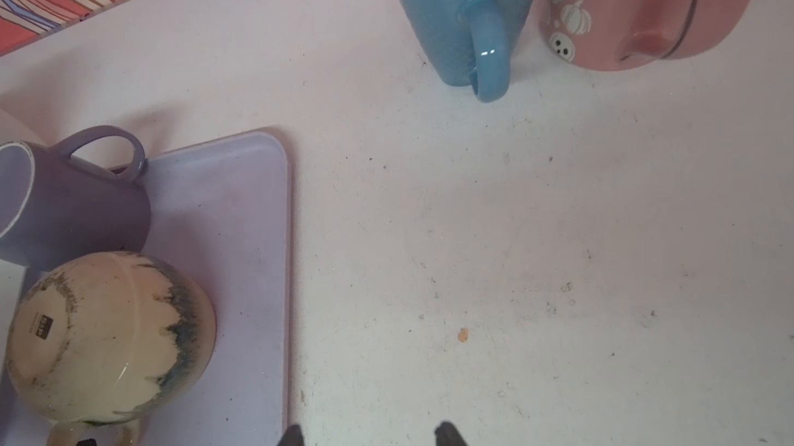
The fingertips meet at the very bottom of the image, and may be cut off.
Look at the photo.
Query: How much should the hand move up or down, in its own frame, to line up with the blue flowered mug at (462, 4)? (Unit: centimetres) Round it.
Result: Up by 10 cm.
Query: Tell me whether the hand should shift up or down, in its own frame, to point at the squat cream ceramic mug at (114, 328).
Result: Down.
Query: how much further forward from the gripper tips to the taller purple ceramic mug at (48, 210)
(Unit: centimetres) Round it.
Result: Roughly 17 cm.
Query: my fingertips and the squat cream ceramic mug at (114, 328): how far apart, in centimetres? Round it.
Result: Roughly 17 cm.
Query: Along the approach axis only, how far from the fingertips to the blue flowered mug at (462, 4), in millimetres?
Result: Roughly 143 mm.
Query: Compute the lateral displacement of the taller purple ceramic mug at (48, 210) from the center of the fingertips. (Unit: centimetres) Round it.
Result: Left by 21 cm.
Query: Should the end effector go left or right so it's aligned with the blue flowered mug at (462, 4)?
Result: Right.
